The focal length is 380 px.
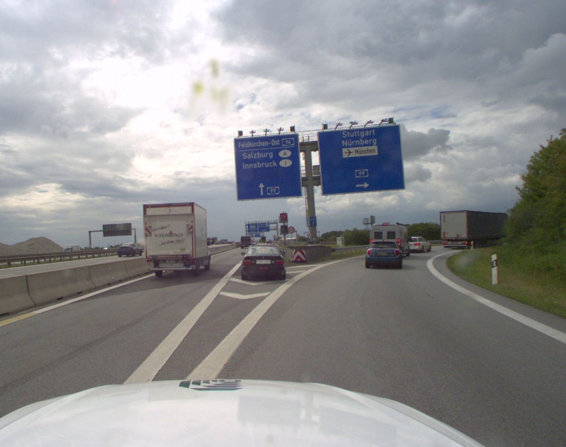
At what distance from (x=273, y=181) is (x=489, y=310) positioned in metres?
26.8

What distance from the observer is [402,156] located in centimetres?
3541

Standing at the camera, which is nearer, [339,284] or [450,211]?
[339,284]

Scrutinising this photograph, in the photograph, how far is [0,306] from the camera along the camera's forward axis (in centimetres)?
719

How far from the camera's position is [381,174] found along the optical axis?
35.2 m

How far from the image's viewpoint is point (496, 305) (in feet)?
30.7

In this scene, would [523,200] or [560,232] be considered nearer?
[560,232]

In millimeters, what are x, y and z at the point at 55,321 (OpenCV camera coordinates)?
(-4521, 1923, 6732)

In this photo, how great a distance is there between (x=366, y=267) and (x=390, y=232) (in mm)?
10330

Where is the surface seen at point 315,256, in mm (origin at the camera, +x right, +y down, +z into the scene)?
(1947, 2229, 26668)

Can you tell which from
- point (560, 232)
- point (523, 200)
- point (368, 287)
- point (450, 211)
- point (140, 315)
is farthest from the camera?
point (450, 211)

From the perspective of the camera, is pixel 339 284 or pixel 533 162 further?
pixel 533 162

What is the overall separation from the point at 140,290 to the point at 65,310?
376 centimetres

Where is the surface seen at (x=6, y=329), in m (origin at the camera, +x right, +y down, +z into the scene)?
(-5.03, 1.91, 5.99)

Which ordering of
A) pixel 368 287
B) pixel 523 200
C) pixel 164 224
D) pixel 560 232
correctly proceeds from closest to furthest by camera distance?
pixel 368 287
pixel 164 224
pixel 560 232
pixel 523 200

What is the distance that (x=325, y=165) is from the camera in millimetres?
34898

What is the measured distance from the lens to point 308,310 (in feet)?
27.2

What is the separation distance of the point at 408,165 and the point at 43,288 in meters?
31.1

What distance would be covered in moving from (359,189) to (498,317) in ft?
90.3

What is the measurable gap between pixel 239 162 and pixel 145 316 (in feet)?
91.3

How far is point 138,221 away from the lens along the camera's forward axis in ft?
47.1

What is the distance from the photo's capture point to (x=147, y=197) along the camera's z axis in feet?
47.4

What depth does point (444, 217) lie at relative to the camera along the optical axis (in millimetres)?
45017
